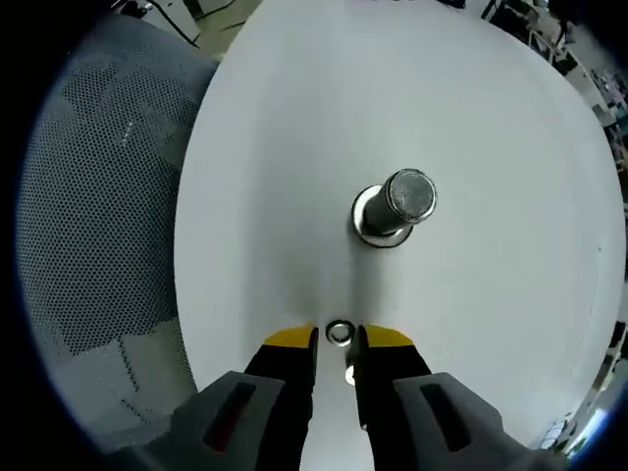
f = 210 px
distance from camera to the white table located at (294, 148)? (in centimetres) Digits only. 13.3
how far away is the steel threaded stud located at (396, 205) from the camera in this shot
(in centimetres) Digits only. 6.2
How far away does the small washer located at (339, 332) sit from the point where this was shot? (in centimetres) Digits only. 12.3
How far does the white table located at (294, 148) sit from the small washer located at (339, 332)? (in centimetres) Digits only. 12.5
